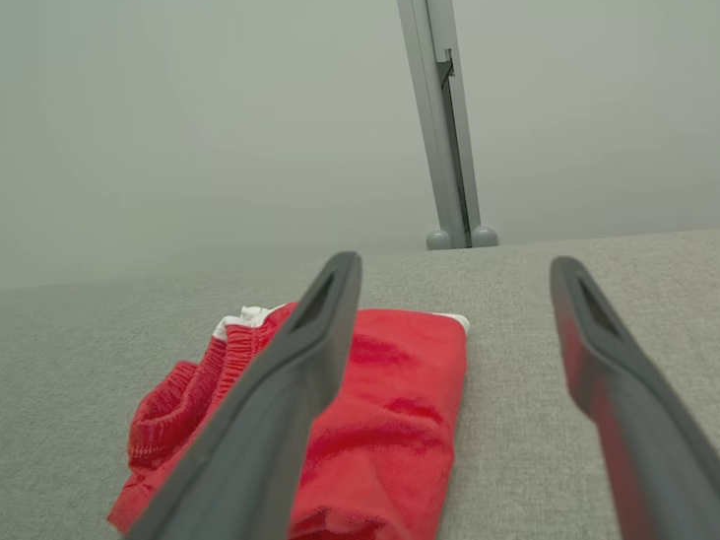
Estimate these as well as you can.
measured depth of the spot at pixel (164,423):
24.4 cm
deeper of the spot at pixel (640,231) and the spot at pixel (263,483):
the spot at pixel (640,231)
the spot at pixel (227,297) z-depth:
45.0 cm
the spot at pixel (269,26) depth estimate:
63.5 cm
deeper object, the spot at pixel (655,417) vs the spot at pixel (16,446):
the spot at pixel (16,446)
